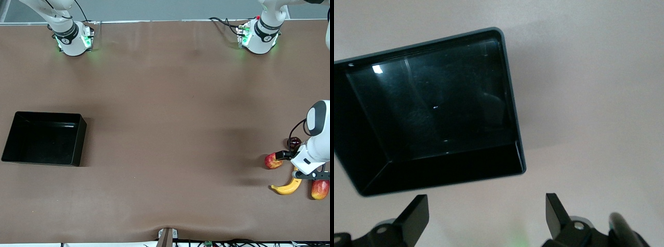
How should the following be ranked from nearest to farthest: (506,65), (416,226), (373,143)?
(416,226) → (506,65) → (373,143)

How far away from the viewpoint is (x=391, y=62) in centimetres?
38.3

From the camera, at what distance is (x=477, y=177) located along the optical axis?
36.0 centimetres

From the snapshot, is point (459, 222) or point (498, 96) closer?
point (498, 96)

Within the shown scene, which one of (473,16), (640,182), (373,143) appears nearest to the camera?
(473,16)

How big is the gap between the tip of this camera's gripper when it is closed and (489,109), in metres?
0.269

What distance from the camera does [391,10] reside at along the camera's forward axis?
0.351 m

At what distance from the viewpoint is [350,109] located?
0.382m

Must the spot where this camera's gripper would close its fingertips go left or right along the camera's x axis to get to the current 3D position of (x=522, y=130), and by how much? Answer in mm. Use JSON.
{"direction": "right", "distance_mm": 59}

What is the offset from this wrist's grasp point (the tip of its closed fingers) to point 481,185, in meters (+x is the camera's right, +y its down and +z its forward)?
(-0.036, 0.094, 0.337)

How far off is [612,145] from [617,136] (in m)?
0.024

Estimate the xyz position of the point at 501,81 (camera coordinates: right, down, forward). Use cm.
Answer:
(0.3, -8.4, 39.4)

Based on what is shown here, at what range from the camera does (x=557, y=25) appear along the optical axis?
0.355 m

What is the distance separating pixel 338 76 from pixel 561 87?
0.429 meters

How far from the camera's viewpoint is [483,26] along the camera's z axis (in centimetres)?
36.0

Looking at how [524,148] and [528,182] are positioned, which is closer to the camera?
[524,148]

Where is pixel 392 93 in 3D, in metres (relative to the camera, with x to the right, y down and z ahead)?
(-0.221, -0.063, 0.407)

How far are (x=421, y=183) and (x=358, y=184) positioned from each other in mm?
113

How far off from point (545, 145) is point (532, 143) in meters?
0.032

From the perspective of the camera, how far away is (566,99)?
0.409 meters

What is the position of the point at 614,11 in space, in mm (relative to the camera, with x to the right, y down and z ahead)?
(198, -197, 344)

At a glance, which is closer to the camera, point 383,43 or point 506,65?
point 506,65

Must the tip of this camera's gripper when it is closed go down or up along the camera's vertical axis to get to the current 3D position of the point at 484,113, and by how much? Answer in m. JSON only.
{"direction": "up", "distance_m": 0.083}

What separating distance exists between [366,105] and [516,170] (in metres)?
0.338

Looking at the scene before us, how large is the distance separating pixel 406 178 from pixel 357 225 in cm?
33.7

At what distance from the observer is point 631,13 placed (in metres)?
0.345

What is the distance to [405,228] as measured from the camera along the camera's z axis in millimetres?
114
